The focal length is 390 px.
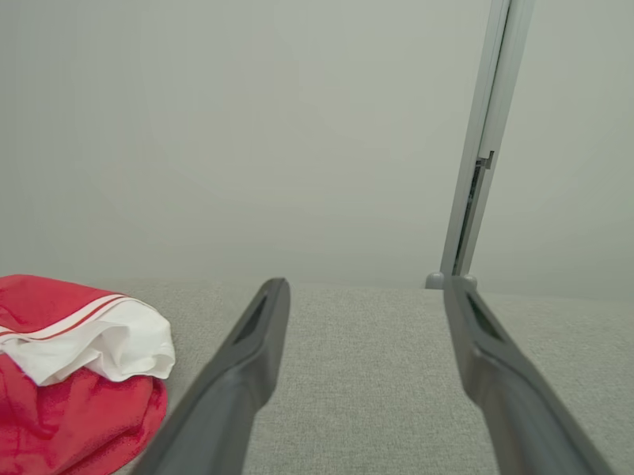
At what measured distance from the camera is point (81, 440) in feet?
0.753

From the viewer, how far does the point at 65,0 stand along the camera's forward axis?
2.216 feet

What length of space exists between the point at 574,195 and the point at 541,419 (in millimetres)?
831

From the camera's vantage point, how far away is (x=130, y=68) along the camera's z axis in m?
0.707

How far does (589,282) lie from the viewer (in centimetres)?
78.9

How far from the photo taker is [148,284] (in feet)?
1.575

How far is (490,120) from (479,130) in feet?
0.087

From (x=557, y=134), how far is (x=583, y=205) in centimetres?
16.5

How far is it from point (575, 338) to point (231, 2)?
0.690 meters

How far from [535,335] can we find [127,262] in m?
0.771

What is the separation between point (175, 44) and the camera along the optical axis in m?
0.689

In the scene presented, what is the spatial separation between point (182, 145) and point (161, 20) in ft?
0.651

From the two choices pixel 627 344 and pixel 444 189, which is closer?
pixel 627 344

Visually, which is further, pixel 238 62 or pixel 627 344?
pixel 238 62

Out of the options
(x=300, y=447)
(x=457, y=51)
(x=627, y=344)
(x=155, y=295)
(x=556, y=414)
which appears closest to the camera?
(x=556, y=414)

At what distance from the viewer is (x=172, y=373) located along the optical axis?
0.312 metres

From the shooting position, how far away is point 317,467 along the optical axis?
230 mm

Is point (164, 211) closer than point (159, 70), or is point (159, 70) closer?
point (159, 70)

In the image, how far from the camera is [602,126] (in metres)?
0.673

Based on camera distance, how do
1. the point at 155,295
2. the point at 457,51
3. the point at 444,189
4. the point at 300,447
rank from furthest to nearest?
the point at 444,189
the point at 457,51
the point at 155,295
the point at 300,447

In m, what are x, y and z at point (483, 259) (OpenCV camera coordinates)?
(0.353, 0.046, 0.789)

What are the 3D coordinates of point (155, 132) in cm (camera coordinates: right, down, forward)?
(-28.2, -18.5, 74.5)

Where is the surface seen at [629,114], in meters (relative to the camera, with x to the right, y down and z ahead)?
(0.587, -0.236, 0.662)
